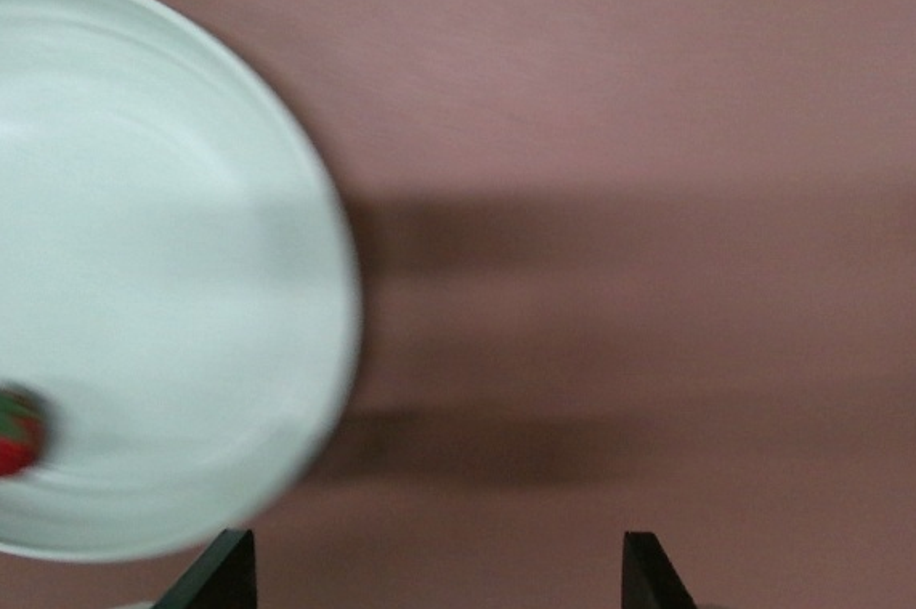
Q1. From the camera's view, is it false that the strawberry near (2, 419) is to the right of the gripper?
A1. yes

Q2. Relative to the plate near (159, 266), is steering to the right a move away from or toward it?
A2. away from

